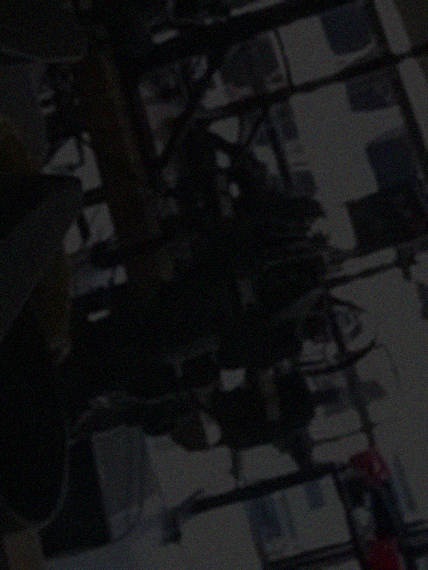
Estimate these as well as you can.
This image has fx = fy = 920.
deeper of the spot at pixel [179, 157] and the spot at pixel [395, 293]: the spot at pixel [395, 293]
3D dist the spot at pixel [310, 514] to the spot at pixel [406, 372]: 0.92 m
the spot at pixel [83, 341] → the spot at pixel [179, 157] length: 1.32 m
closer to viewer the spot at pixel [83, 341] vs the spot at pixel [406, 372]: the spot at pixel [83, 341]
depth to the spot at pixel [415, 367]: 5.39 m
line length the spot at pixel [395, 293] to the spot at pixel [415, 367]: 0.41 m
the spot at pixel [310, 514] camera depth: 5.17 m
